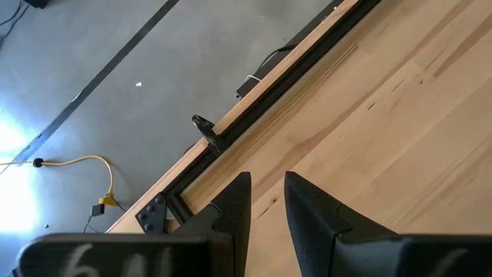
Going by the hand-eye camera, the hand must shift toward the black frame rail down.
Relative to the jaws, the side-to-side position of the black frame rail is seven inches to the left.
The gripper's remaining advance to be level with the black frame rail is ten inches.
